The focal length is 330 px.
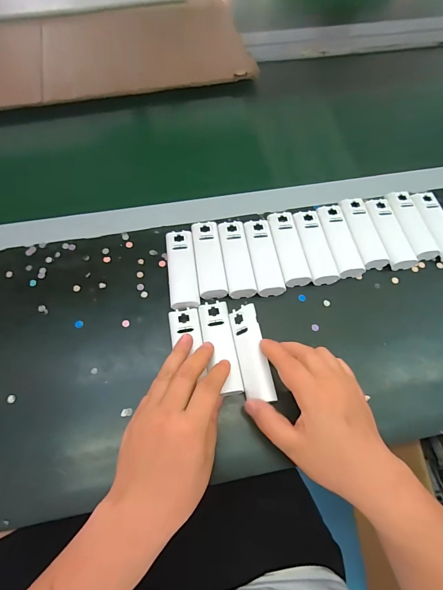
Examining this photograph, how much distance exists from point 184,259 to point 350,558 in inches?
20.05

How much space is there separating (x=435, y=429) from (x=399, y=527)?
117 mm

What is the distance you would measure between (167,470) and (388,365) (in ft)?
0.837

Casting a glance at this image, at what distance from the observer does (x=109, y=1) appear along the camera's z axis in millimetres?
660

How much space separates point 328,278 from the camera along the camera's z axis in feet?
1.285

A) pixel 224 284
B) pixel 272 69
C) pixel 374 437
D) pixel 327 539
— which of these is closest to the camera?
pixel 374 437

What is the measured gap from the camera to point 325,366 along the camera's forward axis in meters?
0.307

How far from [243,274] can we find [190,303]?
0.072m

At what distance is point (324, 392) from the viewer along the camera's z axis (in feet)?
0.917

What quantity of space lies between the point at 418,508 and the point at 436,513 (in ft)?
0.065

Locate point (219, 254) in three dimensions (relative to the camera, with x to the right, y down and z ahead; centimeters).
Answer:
(-0.2, -4.9, 40.1)

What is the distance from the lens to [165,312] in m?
0.380

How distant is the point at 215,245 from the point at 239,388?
174 millimetres

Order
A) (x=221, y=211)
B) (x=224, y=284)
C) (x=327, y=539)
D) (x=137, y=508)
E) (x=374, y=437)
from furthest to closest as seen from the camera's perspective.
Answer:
(x=327, y=539) > (x=221, y=211) > (x=224, y=284) > (x=374, y=437) > (x=137, y=508)

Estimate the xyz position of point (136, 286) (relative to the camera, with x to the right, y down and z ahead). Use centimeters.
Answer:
(-10.2, -1.0, 39.2)

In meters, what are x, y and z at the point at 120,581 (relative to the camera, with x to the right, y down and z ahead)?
(-0.074, 0.211, 0.241)

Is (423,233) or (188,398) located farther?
(423,233)

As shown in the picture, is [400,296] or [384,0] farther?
[384,0]

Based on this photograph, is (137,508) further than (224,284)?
No

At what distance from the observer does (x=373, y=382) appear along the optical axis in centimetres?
35.1

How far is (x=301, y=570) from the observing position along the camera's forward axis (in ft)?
1.335

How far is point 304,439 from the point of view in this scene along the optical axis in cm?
27.5

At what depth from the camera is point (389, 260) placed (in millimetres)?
400
